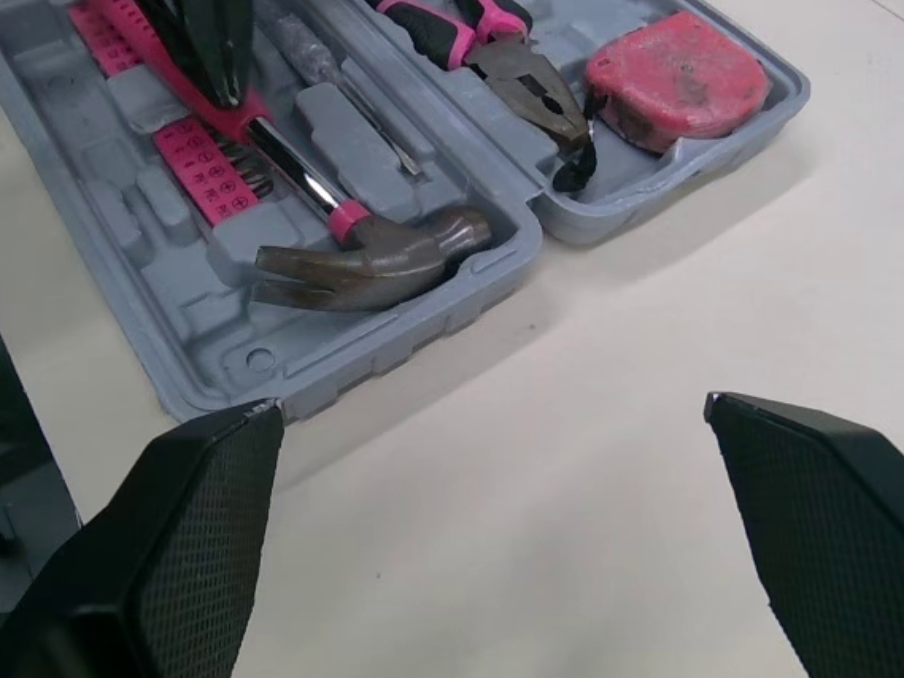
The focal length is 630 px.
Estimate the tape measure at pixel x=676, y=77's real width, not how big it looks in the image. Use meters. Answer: About 0.061 meters.
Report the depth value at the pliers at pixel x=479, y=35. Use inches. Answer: About 9.7 inches.
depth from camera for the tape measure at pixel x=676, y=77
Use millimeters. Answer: About 227 millimeters.
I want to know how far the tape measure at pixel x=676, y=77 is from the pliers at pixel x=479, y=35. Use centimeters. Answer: About 7.7 centimeters.
